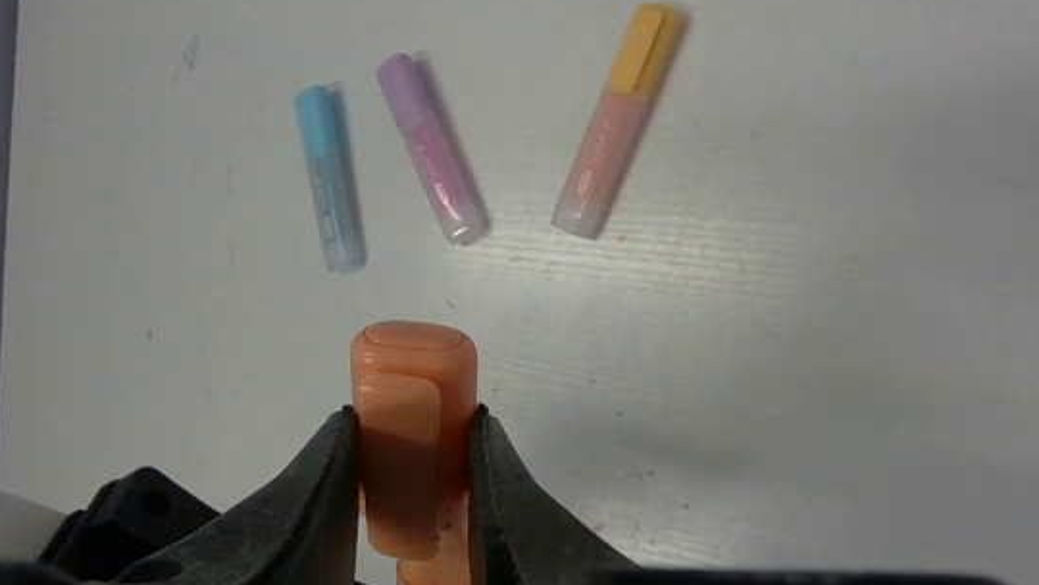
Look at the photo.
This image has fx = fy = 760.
- In the camera image, the purple-capped pen at [451, 193] is present on which side of the yellow cap at [655, 25]: right or left?
= left
- Rotate the picture 90 degrees clockwise. Does the yellow cap at [655, 25] end up below or above the purple-capped pen at [451, 193]?
= below
- Is there more horizontal room between the light blue pen at [318, 112] and the right edge of the photo than between it and the left edge?
= yes
